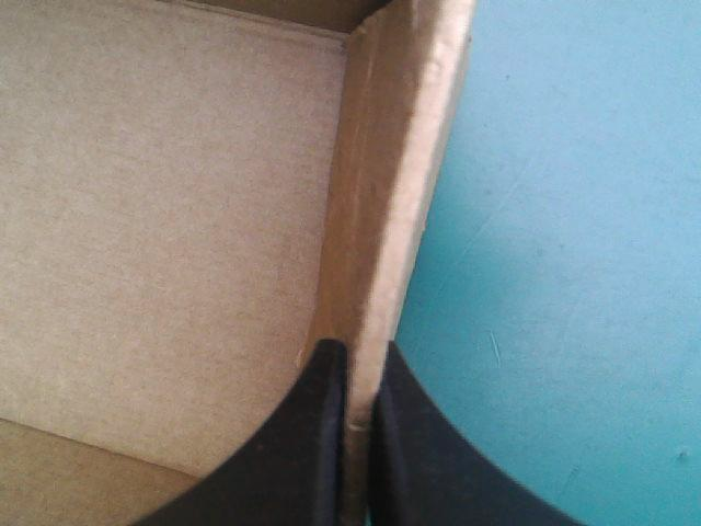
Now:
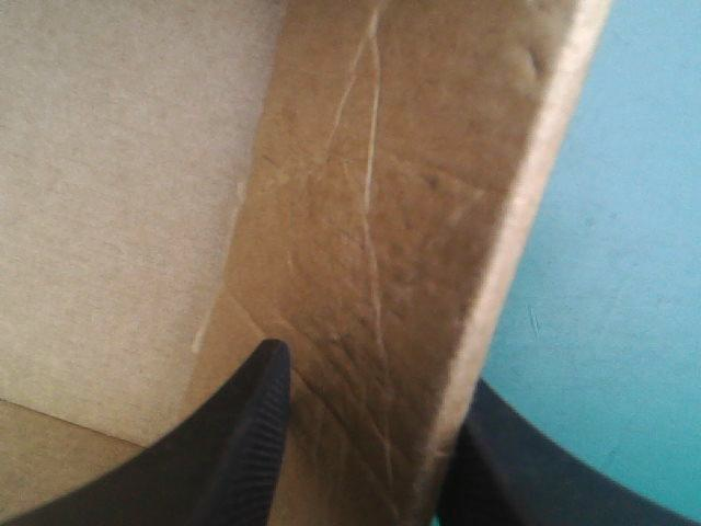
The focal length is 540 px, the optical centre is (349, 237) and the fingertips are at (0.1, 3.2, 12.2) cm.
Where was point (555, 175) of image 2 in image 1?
[505, 212]
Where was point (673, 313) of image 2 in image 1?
[621, 335]
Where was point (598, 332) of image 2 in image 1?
[554, 355]
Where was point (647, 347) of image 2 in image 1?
[601, 368]
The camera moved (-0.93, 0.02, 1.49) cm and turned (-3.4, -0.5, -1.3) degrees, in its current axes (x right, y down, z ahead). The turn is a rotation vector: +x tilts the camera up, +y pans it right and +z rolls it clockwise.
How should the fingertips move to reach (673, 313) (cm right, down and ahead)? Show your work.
Match in image 1: (621, 335)
Lens distortion: small
Corrected for the turn = (621, 335) rotated by (3.4, 0.5, 1.3) degrees = (622, 309)
Parallax in x = 622 - 673 = -51 px
Pixels from centre = 622 - 349 = 273 px
Depth = (focal length * move right - pixels from centre * move ahead) / parallax = (540 * (-0.93) - 273 * 1.49) / (-51) = (-502.2 - 406.77) / (-51) = -908.97 / (-51) = 17.8 cm
Right of the camera: about 10.5 cm
Down from the camera: about 2.5 cm
From the fingertips = (right, down, depth) - fingertips = (10.5, 2.5, 17.8) - (0.1, 3.2, 12.2) = (10.4, -0.7, 5.6) cm
Would the fingertips close on that exact spot? no
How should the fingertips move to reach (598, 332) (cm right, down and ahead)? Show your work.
Match in image 1: (554, 355)
Lens distortion: small
Corrected for the turn = (554, 355) rotated by (3.4, 0.5, 1.3) degrees = (555, 327)
Parallax in x = 555 - 598 = -43 px
Pixels from centre = 555 - 349 = 206 px
Depth = (focal length * move right - pixels from centre * move ahead) / parallax = (540 * (-0.93) - 206 * 1.49) / (-43) = (-502.2 - 306.94) / (-43) = -809.14 / (-43) = 18.8 cm
Right of the camera = (x - centre x) * depth / focal length = (598 - 349) * 18.8 / 540 = 8.7 cm
Down from the camera = (y - centre y) * depth / focal length = (332 - 237) * 18.8 / 540 = 3.3 cm
From the fingertips = (right, down, depth) - fingertips = (8.7, 3.3, 18.8) - (0.1, 3.2, 12.2) = (8.6, 0.1, 6.6) cm
Would the fingertips close on that exact spot? no
